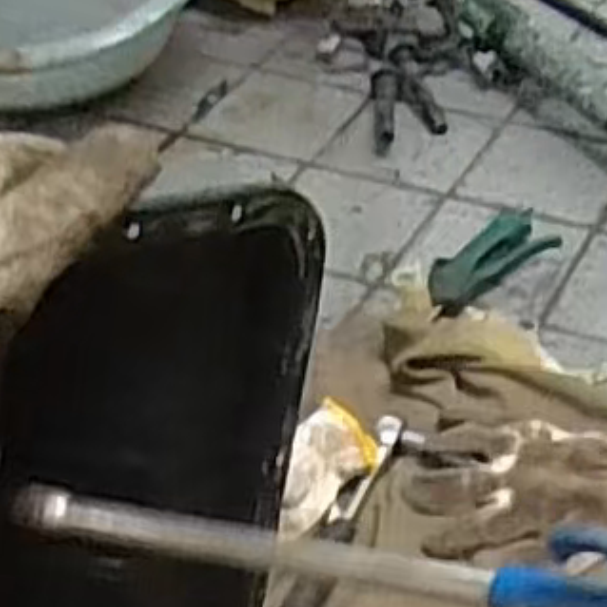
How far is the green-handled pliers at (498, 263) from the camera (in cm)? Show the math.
Opposite edges: (438, 316), (559, 235)
True span parallel to the image plane ≈ 12.9 cm
Span in the image = √((559 - 438)² + (316 - 235)²) = 146 px
Focal length ≈ 1220 px
Distance = focal length × true span / span in the image = 1220 × 12.9 / 146 = 107.8 cm
